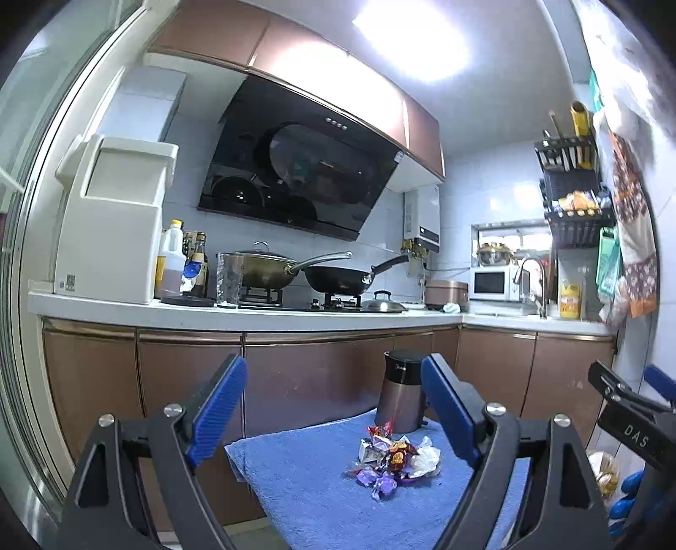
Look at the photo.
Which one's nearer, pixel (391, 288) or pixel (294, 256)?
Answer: The closer one is pixel (294, 256).
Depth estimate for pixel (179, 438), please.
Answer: 6.7 centimetres or so.
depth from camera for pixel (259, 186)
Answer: Somewhere near 102.9 centimetres.
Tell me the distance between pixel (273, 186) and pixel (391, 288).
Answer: My estimate is 108.3 centimetres.
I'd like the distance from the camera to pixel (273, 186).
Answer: It's about 105.6 centimetres away.
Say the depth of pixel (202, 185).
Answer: Maybe 99.3 centimetres.
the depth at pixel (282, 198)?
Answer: That's 112.4 centimetres.
